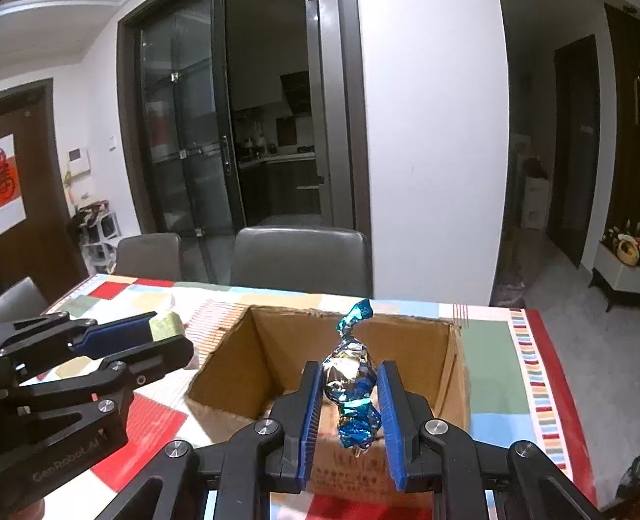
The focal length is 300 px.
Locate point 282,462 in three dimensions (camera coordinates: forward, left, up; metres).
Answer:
(0.066, 0.011, -0.052)

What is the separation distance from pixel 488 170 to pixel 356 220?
634 mm

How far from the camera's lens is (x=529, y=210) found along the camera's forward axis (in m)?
2.705

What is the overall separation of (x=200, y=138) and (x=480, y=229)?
5.057ft

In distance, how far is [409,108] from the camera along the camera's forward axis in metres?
1.081

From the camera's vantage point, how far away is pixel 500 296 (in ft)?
4.781

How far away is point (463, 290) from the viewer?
1.344 m

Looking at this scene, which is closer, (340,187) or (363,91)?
(363,91)

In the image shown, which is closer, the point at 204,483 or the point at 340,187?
the point at 204,483

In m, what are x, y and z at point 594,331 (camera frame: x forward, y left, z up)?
(1.250, -1.685, -0.397)

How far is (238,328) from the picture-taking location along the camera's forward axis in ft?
1.050

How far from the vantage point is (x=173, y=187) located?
176.2 centimetres

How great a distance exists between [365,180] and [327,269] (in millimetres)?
714

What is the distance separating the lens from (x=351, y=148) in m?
1.234

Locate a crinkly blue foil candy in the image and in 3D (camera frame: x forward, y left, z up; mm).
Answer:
(351, 382), at (108, -11, -46)

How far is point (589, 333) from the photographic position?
1253 mm

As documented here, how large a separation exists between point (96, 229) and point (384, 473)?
2.305m

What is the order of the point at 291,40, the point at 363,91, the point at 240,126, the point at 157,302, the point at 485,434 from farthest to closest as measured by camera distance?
the point at 240,126 > the point at 291,40 > the point at 363,91 > the point at 157,302 > the point at 485,434
